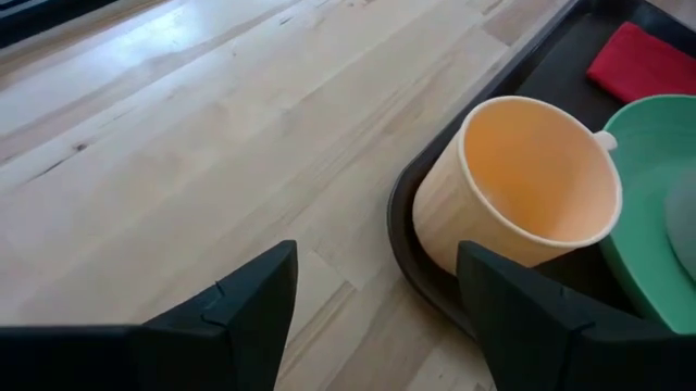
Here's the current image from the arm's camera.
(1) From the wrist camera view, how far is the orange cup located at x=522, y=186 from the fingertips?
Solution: 16.3 centimeters
